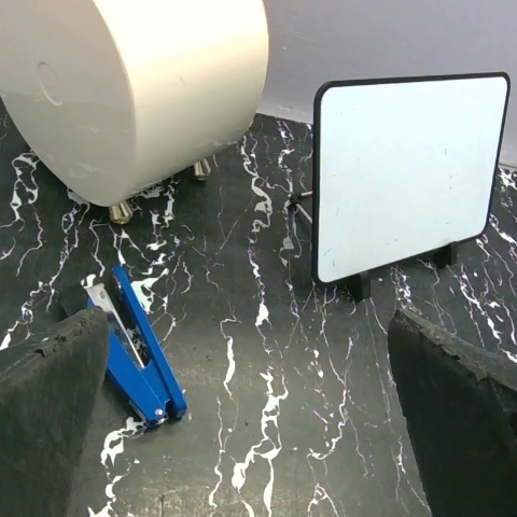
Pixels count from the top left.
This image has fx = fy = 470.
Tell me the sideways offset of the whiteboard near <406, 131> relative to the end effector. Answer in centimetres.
16.4 centimetres right

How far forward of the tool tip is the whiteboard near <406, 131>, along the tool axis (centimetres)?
34.1 centimetres

